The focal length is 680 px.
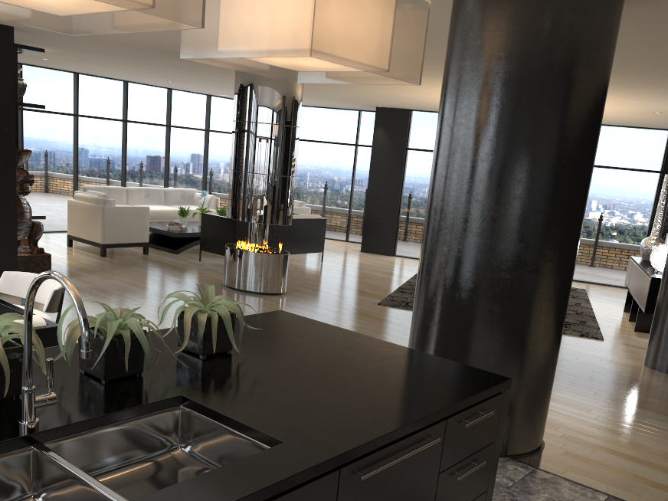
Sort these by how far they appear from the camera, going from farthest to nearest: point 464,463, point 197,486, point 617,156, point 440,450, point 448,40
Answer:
point 617,156 → point 448,40 → point 464,463 → point 440,450 → point 197,486

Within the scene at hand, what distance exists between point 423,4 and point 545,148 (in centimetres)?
157

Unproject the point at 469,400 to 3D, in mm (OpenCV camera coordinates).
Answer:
(449, 494, 2198)

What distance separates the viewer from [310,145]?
1480cm

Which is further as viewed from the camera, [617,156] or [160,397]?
[617,156]

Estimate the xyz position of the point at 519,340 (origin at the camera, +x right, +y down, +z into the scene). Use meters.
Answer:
(1.01, 0.49, 3.67)

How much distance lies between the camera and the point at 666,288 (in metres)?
6.74

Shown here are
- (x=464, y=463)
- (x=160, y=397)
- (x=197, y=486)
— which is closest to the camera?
(x=197, y=486)

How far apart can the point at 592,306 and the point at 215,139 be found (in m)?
8.44

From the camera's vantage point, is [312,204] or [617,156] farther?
[312,204]

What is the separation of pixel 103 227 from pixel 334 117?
6.19 m

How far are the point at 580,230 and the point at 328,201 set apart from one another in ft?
36.6

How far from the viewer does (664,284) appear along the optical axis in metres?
6.77

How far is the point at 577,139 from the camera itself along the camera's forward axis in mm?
3581

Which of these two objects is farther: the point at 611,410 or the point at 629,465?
the point at 611,410

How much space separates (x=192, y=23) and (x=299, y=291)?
7.50 meters

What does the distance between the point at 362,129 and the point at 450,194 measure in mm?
10984

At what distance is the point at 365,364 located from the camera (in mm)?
2446

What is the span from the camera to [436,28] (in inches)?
198

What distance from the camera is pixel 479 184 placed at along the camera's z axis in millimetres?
3569

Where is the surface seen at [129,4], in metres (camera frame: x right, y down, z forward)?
(-0.41, -0.49, 1.41)

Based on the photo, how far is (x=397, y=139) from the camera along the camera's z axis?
1289 cm

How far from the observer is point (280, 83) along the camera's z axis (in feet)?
26.8
